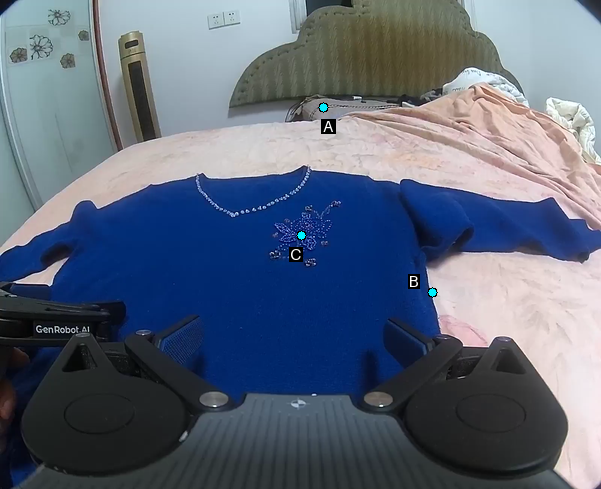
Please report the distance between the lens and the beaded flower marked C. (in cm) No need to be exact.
28 cm

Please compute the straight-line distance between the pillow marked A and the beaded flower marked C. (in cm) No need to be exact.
100 cm

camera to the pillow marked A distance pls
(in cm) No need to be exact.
108 cm

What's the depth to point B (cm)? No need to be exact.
21 cm

